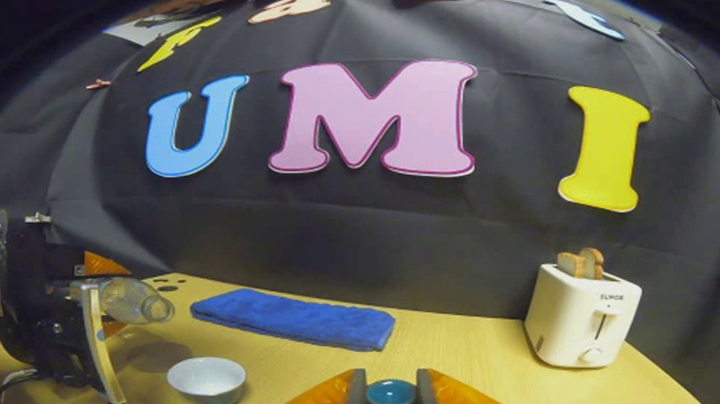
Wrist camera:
Measured point to point, the teacup @ (206,381) and the surface at (289,99) are 56.0 cm apart.
As the crow flies, the surface at (489,383) to the desk @ (501,370) is 4.4 cm.
distance from the white toaster @ (581,320) to the surface at (511,85) is roughly 46.7 cm
Between the white toaster @ (581,320) and the teacup @ (206,381), the one lying at greater depth is the white toaster.
Between the blue towel @ (294,320) and the surface at (489,383), the lens is nearest to the surface at (489,383).
The Euclidean distance from the surface at (338,351) to the blue towel @ (294,320) measures 11.3 cm.
The camera depth at the surface at (289,99) is 53.6 cm.
Out of the desk @ (501,370) and the surface at (338,351), closest to the camera is the desk @ (501,370).
